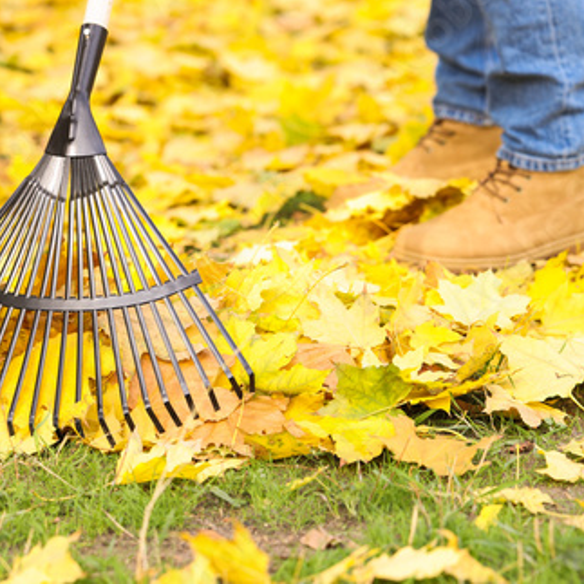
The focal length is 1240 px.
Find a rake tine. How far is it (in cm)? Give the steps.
Location: (65, 315)
Opposite edges: (58, 427), (69, 163)
Span in the image = √((69 - 58)² + (427 - 163)²) = 264 px
Real span ≈ 28.2 cm
Depth = focal length × real span / span in the image = 1240 × 28.2 / 264 = 132.5 cm
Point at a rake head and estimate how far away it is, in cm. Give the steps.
Location: (69, 302)
Opposite edges: (11, 433), (105, 31)
Span in the image = √((105 - 11)² + (433 - 31)²) = 413 px
Real span ≈ 45.9 cm
Depth = focal length × real span / span in the image = 1240 × 45.9 / 413 = 137.8 cm
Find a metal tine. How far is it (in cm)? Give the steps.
Location: (93, 290)
Opposite edges: (82, 160), (111, 442)
Span in the image = √((111 - 82)² + (442 - 160)²) = 283 px
Real span ≈ 32.1 cm
Depth = focal length × real span / span in the image = 1240 × 32.1 / 283 = 140.7 cm
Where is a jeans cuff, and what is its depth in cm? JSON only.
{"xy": [552, 163], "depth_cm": 162.6}
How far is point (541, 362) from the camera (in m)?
1.362
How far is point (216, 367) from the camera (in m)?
1.337
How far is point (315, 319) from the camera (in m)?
1.438
